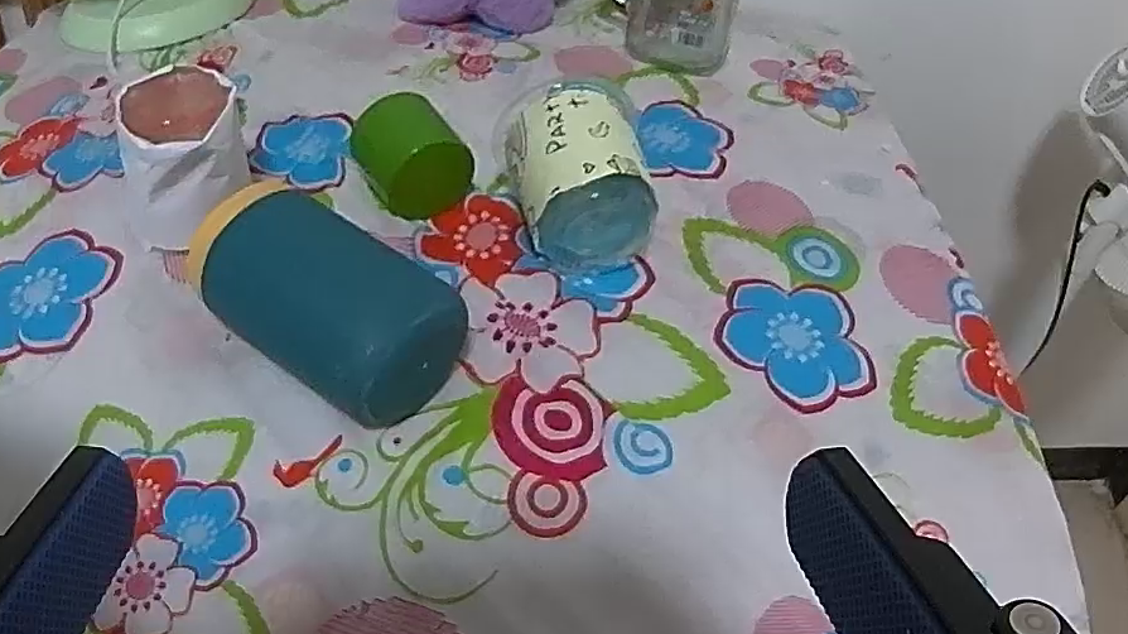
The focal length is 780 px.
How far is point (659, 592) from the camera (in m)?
0.244
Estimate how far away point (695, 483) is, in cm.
28.0
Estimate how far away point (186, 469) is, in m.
0.279
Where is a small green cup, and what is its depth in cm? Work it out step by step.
Location: (415, 154)
Edge pixels: (374, 101), (446, 209)
Size in pixels = √((446 - 374)² + (209 - 101)²) = 130 px
Real size ≈ 6.7 cm
Depth = focal length · real size / size in pixels = 780 · 6.7 / 130 = 40.2 cm
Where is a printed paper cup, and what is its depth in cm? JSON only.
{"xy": [586, 179], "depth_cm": 33.2}
